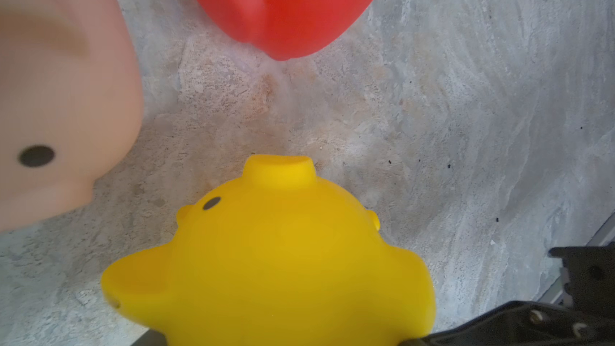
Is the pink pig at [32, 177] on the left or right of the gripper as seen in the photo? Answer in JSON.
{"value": "left"}
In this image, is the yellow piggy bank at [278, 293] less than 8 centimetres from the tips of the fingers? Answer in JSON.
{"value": true}
